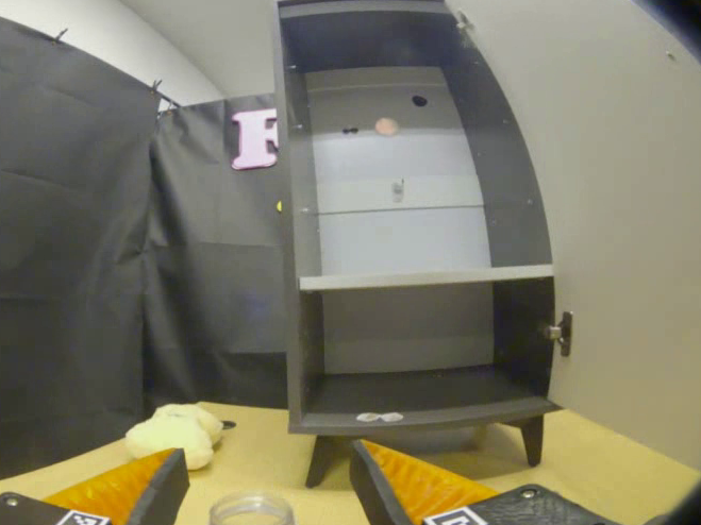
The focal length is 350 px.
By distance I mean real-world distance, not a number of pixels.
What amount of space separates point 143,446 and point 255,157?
45.14 inches

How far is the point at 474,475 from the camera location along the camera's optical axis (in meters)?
0.406

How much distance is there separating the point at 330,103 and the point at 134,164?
85.1 cm

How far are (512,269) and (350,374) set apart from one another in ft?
1.345

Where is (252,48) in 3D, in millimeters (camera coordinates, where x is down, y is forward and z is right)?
(-2080, 2262, -684)

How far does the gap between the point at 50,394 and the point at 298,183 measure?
0.905 m

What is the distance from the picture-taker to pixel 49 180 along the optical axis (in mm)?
674

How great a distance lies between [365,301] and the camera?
672 millimetres

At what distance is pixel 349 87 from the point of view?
2.369ft

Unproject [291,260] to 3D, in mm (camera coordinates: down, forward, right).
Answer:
(-2, 395, -68)

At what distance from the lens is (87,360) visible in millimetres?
731

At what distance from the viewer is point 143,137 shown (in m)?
1.133

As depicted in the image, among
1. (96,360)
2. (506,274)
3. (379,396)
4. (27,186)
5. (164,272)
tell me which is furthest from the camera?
(164,272)

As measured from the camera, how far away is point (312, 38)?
57.3cm

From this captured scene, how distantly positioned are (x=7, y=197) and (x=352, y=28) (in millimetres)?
965

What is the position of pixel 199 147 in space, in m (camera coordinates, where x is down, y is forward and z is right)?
(-0.543, 1.205, -0.584)

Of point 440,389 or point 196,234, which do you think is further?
point 196,234

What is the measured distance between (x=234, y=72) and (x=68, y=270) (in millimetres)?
2745

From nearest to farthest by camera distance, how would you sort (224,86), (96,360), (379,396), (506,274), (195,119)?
(506,274), (379,396), (96,360), (195,119), (224,86)

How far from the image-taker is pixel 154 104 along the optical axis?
1.239 m

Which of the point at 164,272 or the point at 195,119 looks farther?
the point at 195,119

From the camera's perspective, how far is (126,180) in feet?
3.313

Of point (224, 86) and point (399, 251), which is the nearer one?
point (399, 251)
